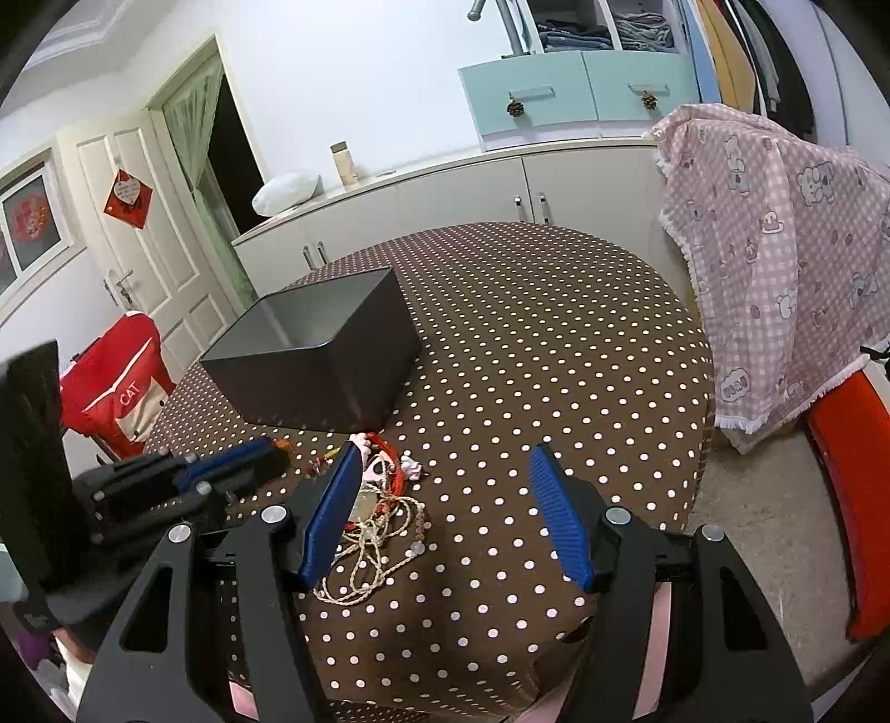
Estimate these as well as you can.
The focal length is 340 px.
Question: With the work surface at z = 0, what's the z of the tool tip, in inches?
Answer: The tips are 1.5 inches up.

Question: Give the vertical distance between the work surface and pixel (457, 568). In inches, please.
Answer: It's 0.0 inches up.

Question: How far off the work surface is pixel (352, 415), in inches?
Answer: It's 0.7 inches up.

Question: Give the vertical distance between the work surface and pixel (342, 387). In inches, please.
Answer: It's 1.6 inches up.

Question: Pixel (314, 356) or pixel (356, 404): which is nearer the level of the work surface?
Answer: It's pixel (356, 404).

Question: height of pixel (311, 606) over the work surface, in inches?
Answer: Its height is 0.0 inches.

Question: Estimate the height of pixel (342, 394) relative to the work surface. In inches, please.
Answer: It's 1.4 inches up.

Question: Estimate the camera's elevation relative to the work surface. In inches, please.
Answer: It's 5.6 inches up.

